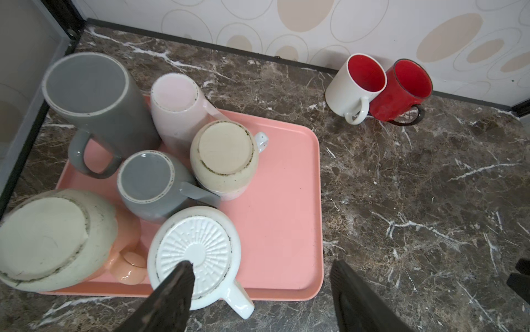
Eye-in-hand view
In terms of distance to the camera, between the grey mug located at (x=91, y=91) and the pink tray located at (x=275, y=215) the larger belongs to the pink tray.
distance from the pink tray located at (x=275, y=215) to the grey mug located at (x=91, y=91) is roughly 27 centimetres
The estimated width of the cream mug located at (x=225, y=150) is 8 centimetres.
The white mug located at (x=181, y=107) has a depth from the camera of 22 centimetres.
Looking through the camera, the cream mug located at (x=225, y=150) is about 22 centimetres away.
